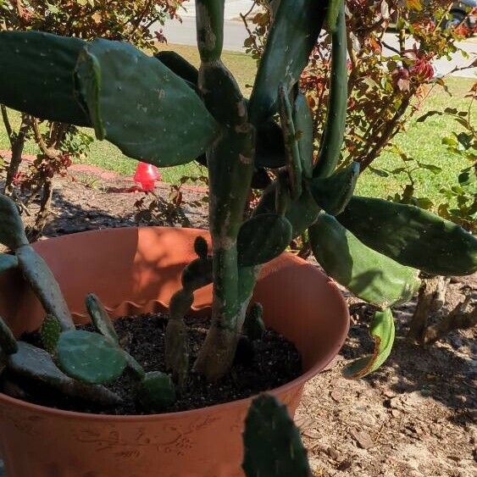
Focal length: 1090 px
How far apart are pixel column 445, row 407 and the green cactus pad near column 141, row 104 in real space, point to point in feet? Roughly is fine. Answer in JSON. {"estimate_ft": 3}
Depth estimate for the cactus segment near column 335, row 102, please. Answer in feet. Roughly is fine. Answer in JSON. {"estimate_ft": 5}
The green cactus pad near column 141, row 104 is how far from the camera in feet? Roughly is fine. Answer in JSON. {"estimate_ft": 4}
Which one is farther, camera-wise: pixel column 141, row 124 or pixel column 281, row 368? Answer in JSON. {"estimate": "pixel column 281, row 368"}
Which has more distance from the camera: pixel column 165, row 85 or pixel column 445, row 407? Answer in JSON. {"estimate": "pixel column 445, row 407"}
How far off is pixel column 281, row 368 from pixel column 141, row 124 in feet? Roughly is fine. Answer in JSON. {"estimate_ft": 2}
